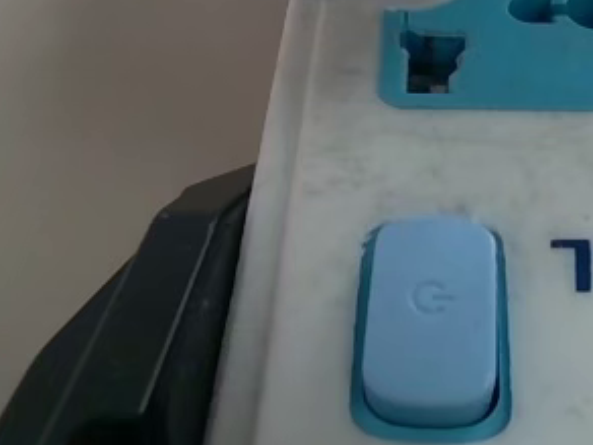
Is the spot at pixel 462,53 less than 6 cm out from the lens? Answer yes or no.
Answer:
No
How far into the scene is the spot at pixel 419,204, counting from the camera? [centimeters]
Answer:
Around 7.8 cm
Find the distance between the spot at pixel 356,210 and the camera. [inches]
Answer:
Around 3.1 in
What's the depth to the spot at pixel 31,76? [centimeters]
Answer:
Around 13.8 cm
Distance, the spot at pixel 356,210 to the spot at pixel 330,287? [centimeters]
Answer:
Around 0.9 cm
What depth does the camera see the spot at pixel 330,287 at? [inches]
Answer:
Around 2.9 in
